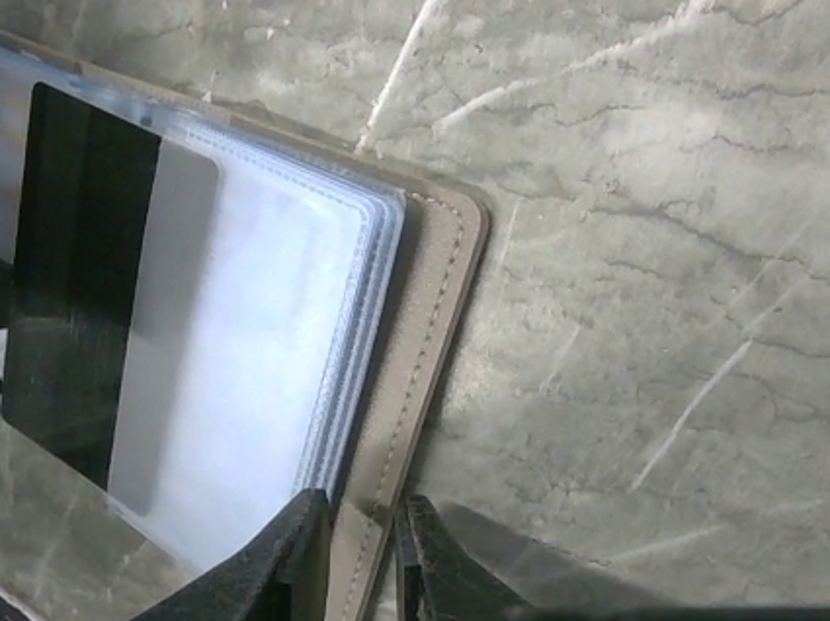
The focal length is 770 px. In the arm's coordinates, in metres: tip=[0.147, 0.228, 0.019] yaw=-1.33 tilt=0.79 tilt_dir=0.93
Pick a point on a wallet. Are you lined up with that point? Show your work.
Wallet: at (331, 418)
Going straight down, the gripper lands at: (395, 489)
Error right in the picture ≈ -0.009 m
Error up in the picture ≈ 0.015 m
Picture right, in the arm's axes = (cos(yaw), sin(yaw)) = (cos(-1.33), sin(-1.33)) = (0.238, -0.971)
Picture up, in the arm's axes = (-sin(yaw), cos(yaw)) = (0.971, 0.238)
Move = error right * picture right + error up * picture up = -0.009 * (0.238, -0.971) + 0.015 * (0.971, 0.238) = (0.012, 0.012) m
New position = tip + move = (0.147, 0.228) + (0.012, 0.012) = (0.159, 0.240) m
Distance to move = sqrt(0.012^2 + 0.012^2) = 0.017 m
Lined up (within 0.02 m)? 0.017 < 0.02, so yes
